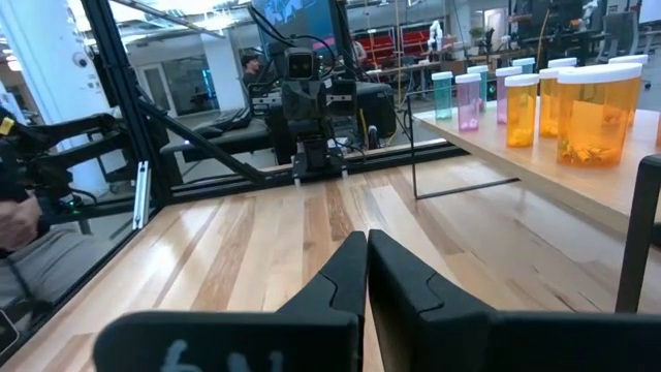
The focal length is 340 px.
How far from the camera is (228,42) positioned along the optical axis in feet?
9.949

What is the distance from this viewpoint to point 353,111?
0.610 m

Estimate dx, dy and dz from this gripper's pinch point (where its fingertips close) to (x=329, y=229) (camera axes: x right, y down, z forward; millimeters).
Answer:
(-17, 44, 382)

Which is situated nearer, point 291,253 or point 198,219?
point 291,253

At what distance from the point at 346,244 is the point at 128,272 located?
0.487m

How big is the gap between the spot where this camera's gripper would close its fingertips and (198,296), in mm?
350

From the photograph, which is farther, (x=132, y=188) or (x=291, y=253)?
(x=132, y=188)

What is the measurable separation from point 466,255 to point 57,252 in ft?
2.106

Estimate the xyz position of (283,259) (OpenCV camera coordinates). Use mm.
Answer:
(-67, 95, 438)

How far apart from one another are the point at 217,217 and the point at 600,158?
0.552 meters

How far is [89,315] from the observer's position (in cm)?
39.0

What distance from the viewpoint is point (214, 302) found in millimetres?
380

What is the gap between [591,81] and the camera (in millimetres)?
333

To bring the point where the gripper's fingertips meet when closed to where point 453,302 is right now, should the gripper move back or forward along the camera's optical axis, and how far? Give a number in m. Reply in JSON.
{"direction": "back", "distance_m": 0.048}

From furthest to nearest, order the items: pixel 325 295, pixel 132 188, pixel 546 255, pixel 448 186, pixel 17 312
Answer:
1. pixel 132 188
2. pixel 448 186
3. pixel 17 312
4. pixel 546 255
5. pixel 325 295

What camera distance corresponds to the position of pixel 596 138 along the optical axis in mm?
348

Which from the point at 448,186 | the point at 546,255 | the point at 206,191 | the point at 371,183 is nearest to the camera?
the point at 546,255

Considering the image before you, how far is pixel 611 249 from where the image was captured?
1.182ft

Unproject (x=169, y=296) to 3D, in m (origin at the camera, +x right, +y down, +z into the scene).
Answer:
(-0.199, 0.131, 0.402)

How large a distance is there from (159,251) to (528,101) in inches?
22.62

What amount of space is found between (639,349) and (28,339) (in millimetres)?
525

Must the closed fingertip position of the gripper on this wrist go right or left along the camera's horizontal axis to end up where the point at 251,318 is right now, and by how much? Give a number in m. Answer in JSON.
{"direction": "left", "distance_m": 0.019}

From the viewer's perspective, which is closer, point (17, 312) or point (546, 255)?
point (546, 255)

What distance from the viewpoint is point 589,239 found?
0.383 metres

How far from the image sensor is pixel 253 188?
70.7cm

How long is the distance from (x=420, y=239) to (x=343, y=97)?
0.970ft

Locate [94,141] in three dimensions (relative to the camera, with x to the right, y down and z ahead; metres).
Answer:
(-0.525, -0.102, 0.723)
